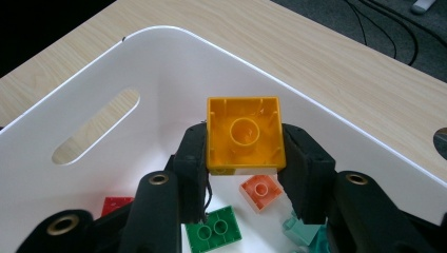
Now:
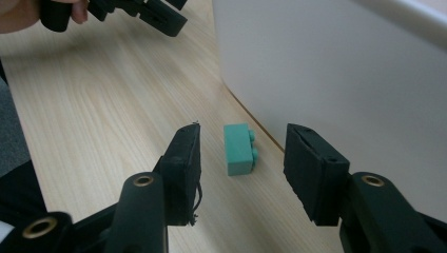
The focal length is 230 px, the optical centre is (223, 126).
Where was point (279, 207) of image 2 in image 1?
out of view
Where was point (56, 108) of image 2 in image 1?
out of view
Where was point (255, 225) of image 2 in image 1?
out of view
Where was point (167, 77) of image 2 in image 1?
hidden
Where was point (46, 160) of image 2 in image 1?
out of view
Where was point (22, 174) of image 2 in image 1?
out of view
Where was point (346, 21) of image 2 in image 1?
out of view
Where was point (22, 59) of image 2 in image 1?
out of view
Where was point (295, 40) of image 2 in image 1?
out of view
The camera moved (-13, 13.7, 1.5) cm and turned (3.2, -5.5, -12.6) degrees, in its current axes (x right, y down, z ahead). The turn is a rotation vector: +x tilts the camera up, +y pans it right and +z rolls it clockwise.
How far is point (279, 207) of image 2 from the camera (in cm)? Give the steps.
Same point in image 1: out of view, so can't triangulate
Depth by eye ≈ 17.7 cm
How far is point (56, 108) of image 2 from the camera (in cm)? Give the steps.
Same point in image 1: out of view, so can't triangulate
Depth by eye ≈ 23.1 cm
